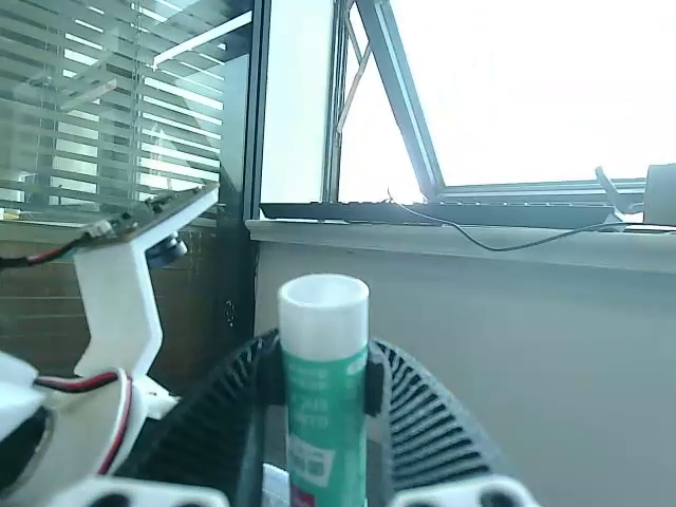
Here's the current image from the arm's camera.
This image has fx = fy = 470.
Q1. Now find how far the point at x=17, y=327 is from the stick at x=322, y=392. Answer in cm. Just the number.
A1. 62.2

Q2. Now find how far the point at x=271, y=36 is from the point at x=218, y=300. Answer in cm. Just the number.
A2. 43.1

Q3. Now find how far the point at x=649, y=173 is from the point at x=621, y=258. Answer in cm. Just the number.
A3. 8.3

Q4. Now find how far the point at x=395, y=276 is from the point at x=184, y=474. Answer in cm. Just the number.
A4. 49.8

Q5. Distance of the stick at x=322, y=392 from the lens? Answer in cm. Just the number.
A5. 10.9

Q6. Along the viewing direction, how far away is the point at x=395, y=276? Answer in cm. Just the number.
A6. 57.1

